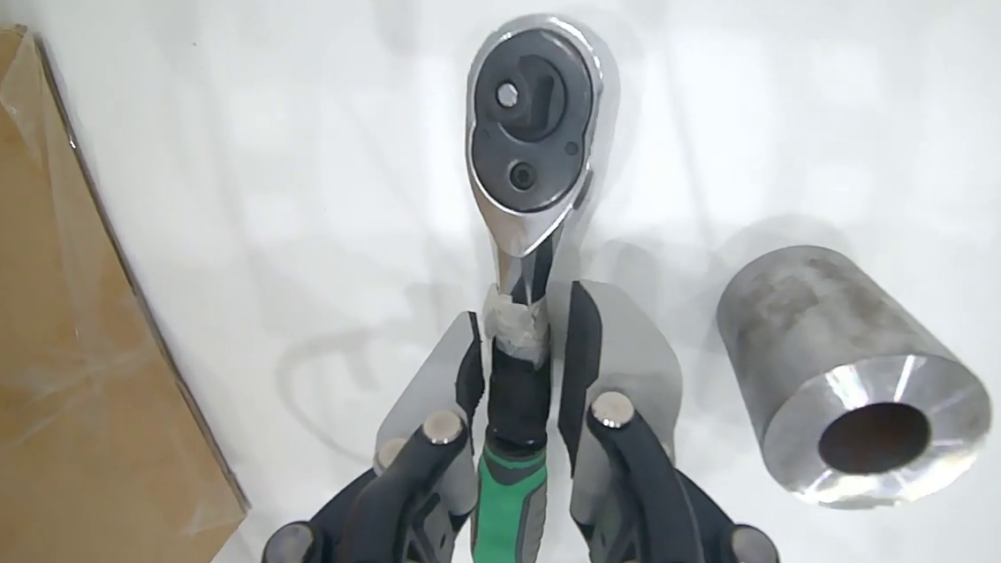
Q1. State whether the green-handled ratchet lies to the right or left of the cardboard box at pixel (114, 496) as seen in the image.
A1. right

Q2. If the green-handled ratchet stays put, does the cardboard box at pixel (114, 496) need a nudge closer to the camera or farther from the camera to meet it?
A2. closer

Q3. In camera terms, the target is the green-handled ratchet at pixel (534, 91): what left/right, up/down and forward/back move should the small metal cylinder at pixel (888, 399) make to get there?
A3. left by 6.1 centimeters, up by 5.6 centimeters, forward by 0.8 centimeters

Q4. Does the width of the small metal cylinder exceed 9.6 centimeters? Write 1 for yes and 0 for no.
A4. 0

Q5. Going by the picture alone, is the green-handled ratchet up or down from the cardboard box at pixel (114, 496)? One word.
A5. up

